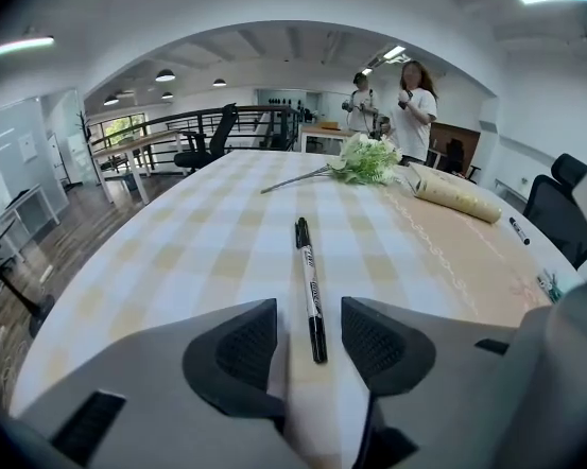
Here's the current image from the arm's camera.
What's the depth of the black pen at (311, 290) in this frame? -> From where the picture was taken, the black pen at (311, 290) is about 13.3 cm away.
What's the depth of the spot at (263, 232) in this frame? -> From where the picture was taken, the spot at (263, 232) is about 19.8 cm away.
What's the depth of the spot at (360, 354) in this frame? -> From where the picture was taken, the spot at (360, 354) is about 7.7 cm away.
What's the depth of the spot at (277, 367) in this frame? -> From where the picture was taken, the spot at (277, 367) is about 9.3 cm away.
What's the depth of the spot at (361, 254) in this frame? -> From where the picture was taken, the spot at (361, 254) is about 17.2 cm away.
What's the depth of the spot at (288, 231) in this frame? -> From where the picture was taken, the spot at (288, 231) is about 20.1 cm away.
